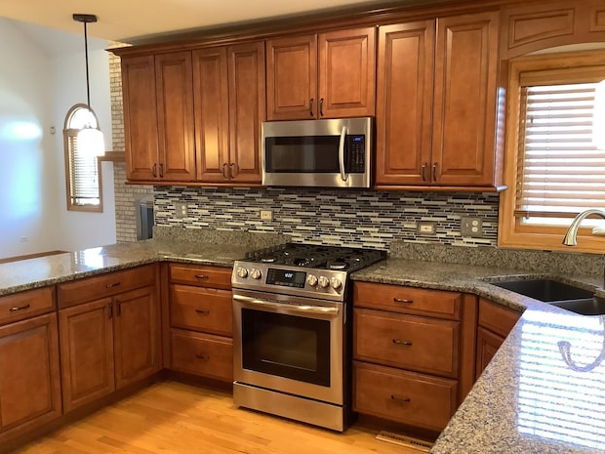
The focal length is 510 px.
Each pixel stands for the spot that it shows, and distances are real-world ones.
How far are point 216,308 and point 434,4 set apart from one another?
2.18 metres

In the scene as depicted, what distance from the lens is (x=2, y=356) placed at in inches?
98.0

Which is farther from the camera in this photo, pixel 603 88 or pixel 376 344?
pixel 376 344

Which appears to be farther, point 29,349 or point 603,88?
point 29,349

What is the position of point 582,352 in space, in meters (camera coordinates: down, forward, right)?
(0.38, 1.54, 0.85)

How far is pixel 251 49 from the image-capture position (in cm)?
327

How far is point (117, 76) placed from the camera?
22.3 feet

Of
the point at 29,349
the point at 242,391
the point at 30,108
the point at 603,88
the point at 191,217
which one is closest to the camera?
the point at 603,88

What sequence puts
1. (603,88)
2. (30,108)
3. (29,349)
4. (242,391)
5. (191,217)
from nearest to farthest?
(603,88), (29,349), (242,391), (191,217), (30,108)

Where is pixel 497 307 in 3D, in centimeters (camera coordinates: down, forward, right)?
(37, 238, 91)

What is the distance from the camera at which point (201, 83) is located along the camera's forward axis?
3485mm

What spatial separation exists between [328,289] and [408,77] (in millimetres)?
1254

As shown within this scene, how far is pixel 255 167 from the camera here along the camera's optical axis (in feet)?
11.1

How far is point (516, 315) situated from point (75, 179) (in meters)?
7.95

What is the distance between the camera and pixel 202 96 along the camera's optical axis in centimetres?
350

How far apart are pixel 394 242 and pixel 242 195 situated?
1.20 meters

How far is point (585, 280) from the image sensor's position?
257 centimetres

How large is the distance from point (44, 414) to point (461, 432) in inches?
96.5

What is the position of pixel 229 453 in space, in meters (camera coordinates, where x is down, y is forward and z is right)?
(1.18, 2.67, -0.38)

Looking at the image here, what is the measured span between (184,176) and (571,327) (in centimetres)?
267

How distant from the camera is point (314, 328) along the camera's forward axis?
285 centimetres

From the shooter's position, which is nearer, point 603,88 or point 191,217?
point 603,88

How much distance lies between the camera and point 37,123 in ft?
27.6
